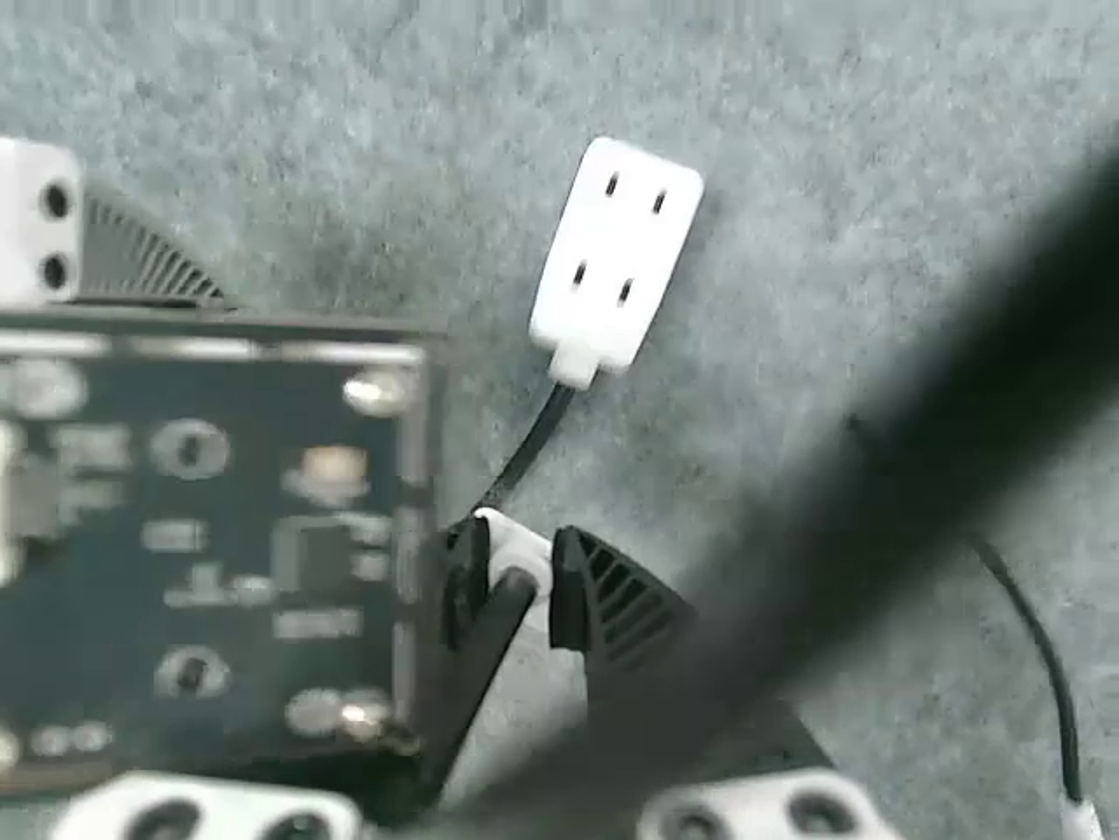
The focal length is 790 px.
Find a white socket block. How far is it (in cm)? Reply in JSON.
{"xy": [616, 263], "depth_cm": 19.0}
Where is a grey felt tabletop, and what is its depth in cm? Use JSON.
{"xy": [840, 158], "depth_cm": 21.1}
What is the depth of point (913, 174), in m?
0.214
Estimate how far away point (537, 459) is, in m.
0.207
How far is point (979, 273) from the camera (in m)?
0.218
